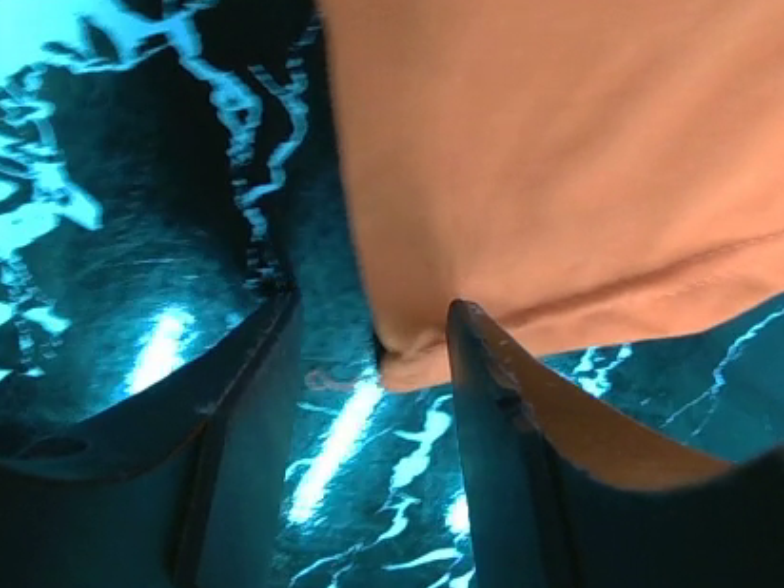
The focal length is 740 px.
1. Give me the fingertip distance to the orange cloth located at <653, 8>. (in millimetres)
78 mm from the fingertips.
